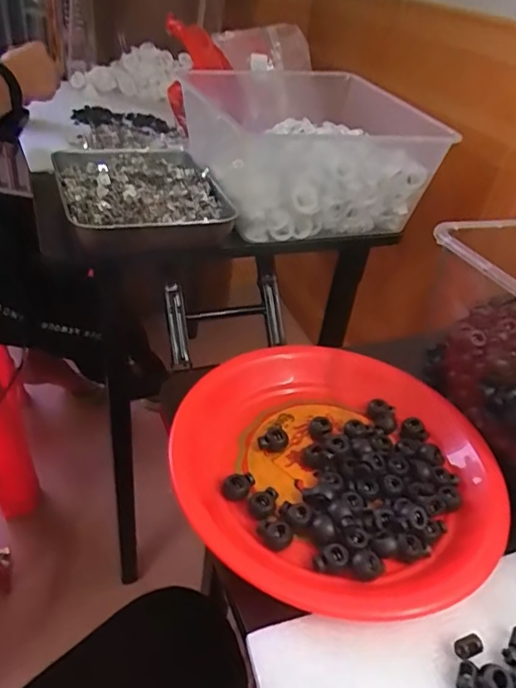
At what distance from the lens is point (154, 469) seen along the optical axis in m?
1.261

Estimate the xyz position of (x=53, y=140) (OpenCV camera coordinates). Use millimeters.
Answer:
(-363, -361, 928)

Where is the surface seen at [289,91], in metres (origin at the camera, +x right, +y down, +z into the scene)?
(0.054, -0.442, 0.915)

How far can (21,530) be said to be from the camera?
1118mm

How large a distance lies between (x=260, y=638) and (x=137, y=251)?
46.0 centimetres

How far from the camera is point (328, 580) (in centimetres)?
31.0

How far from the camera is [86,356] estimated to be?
106.8 centimetres

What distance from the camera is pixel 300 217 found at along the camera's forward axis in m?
0.668

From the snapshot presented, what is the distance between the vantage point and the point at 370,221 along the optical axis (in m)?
0.709

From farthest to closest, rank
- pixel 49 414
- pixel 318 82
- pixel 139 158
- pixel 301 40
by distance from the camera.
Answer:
1. pixel 49 414
2. pixel 301 40
3. pixel 318 82
4. pixel 139 158

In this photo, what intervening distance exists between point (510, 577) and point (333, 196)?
0.481 meters

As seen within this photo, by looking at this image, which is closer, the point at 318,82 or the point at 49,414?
the point at 318,82

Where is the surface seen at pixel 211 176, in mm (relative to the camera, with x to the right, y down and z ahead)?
(-64, -231, 718)

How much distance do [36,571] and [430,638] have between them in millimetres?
938

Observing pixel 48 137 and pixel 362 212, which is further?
pixel 48 137

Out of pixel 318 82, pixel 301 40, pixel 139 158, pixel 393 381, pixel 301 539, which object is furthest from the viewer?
pixel 301 40

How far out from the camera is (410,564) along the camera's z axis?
12.89 inches

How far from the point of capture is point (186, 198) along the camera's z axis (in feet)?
2.121

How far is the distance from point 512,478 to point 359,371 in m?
0.139

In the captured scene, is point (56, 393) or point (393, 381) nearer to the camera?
point (393, 381)

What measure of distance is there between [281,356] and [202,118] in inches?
25.31

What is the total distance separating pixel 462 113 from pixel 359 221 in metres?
0.807

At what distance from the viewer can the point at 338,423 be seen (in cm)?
42.1
